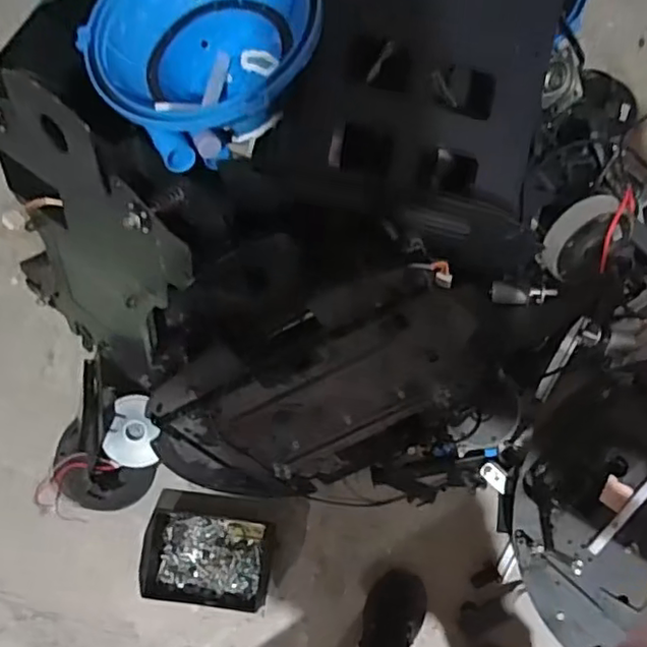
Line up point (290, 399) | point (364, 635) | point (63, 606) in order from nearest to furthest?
point (290, 399) → point (364, 635) → point (63, 606)

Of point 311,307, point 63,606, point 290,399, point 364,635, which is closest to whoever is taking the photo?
point 311,307

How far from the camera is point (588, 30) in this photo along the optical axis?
1.376 meters

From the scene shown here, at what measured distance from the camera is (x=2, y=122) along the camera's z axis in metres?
0.981

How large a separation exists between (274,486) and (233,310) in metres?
0.406

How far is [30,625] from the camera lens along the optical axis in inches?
50.89

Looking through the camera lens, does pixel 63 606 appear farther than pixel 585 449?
Yes

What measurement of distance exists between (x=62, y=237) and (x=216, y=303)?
329 millimetres

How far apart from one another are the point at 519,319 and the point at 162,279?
60.2 centimetres

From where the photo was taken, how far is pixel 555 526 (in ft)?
3.383

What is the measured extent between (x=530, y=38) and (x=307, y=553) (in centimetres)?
95.4

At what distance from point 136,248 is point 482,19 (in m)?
0.552

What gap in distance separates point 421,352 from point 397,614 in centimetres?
49.2

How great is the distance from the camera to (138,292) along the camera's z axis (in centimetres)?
99.2

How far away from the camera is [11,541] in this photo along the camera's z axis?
1.293 m

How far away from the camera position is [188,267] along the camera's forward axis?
2.752 ft

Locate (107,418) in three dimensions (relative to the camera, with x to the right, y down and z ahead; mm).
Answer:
(-377, 176, 1126)

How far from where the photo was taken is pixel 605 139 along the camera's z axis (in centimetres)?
110.9

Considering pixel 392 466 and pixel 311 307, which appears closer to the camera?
pixel 311 307

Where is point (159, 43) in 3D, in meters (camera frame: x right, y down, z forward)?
(-0.214, -0.365, 0.930)

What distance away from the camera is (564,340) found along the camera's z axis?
1141 mm

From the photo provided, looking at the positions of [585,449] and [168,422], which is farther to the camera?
[585,449]

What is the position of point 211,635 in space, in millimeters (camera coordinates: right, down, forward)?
(-224, 625, 1187)
